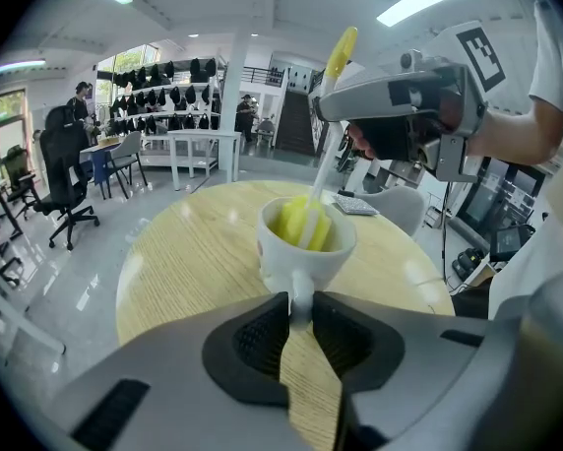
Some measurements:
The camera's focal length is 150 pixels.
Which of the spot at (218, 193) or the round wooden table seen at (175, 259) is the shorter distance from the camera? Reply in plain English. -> The round wooden table seen at (175, 259) sits closer.
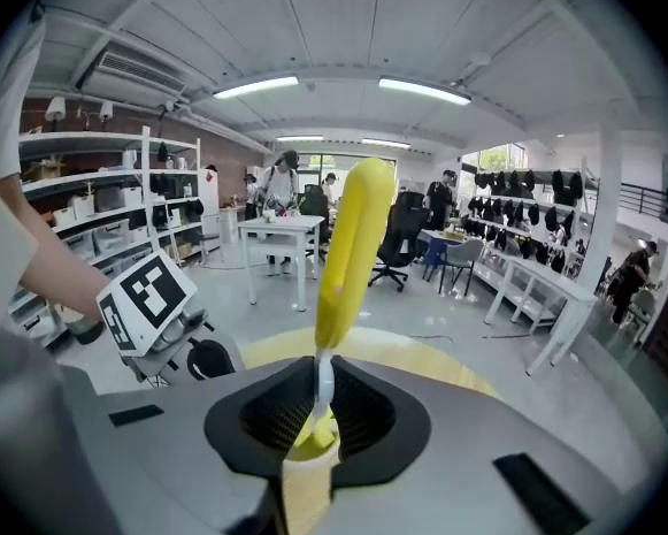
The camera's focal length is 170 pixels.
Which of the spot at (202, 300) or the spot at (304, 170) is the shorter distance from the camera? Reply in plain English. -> The spot at (202, 300) sits closer.
